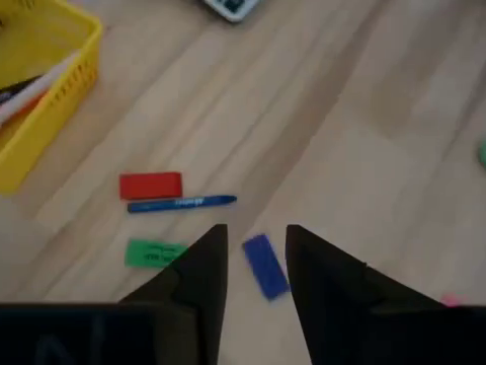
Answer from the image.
Query: Does the small green eraser block at (154,252) fall inside a 10 cm radius around the gripper's fingertips? Yes or no?
Result: no
Query: To get to the small red eraser block at (151,187), does the small green eraser block at (154,252) need to travel up or down in the frame?
Result: up
Query: Is the short blue crayon currently to the right of your hand? Yes or no?
Result: no
Query: Lateral avoidance of the small red eraser block at (151,187): which direction should the gripper move?
Result: right
